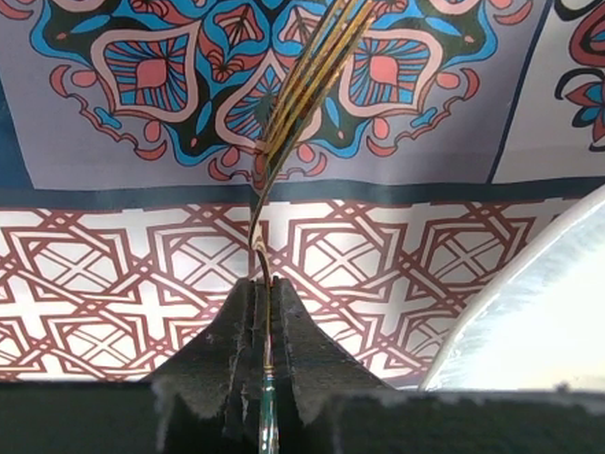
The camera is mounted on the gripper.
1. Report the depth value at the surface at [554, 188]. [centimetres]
14.9 cm
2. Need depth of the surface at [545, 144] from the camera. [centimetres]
13.8 cm
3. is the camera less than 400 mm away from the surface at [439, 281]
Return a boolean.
true
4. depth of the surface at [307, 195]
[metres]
0.141 m
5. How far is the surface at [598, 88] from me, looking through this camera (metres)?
0.129 m
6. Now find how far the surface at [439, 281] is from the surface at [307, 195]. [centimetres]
5.6 cm
